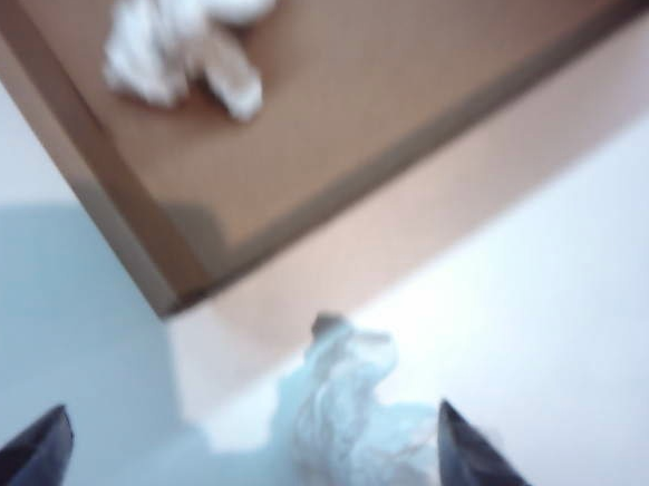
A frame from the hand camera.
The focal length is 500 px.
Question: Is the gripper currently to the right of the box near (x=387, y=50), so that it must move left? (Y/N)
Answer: N

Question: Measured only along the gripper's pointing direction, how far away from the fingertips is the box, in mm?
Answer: 120 millimeters

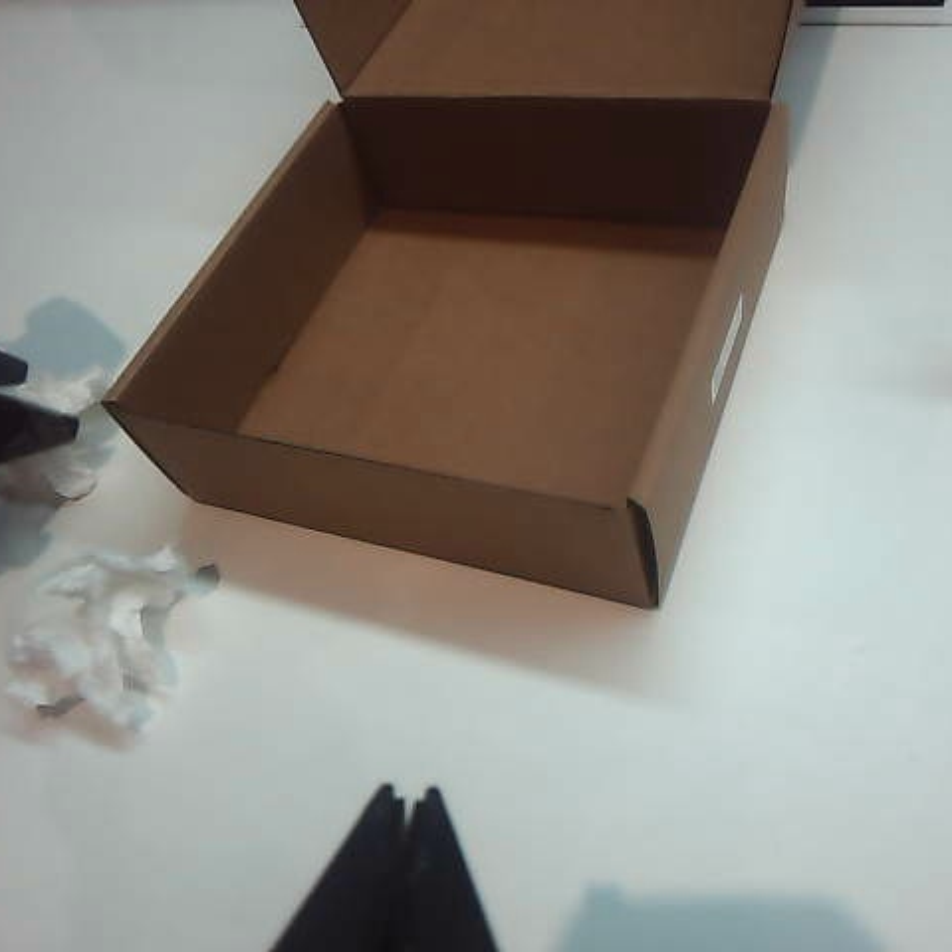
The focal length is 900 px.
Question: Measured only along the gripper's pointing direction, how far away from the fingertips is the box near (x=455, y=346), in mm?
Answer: 296 millimeters

